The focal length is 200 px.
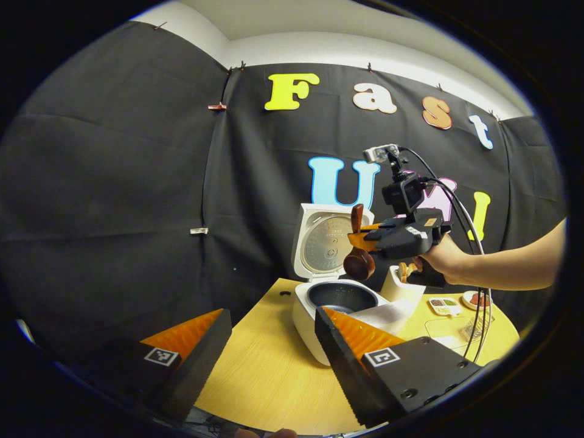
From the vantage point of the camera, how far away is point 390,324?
33.3cm

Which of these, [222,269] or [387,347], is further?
[222,269]

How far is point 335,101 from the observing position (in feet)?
2.672

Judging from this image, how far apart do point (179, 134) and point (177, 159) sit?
129mm

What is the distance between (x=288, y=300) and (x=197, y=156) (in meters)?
0.841

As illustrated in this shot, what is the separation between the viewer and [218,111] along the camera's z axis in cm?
87.5

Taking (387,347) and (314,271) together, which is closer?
(387,347)

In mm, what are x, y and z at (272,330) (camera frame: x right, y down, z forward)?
(-49, 384, 500)

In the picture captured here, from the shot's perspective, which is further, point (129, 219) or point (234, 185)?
point (234, 185)

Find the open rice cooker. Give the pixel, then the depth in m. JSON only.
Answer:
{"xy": [334, 297], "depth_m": 0.588}

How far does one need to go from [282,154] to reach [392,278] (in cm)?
77.1

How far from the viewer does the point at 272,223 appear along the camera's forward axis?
91.7 cm

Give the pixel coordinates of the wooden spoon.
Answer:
(357, 253)

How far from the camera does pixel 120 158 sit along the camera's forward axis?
436 millimetres

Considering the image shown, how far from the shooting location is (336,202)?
87.1 cm

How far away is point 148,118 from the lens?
0.499m

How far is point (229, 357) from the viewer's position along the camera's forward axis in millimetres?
350

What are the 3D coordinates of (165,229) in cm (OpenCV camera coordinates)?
(-51.9, 4.5, 67.9)

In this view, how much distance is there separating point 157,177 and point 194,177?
0.697 feet
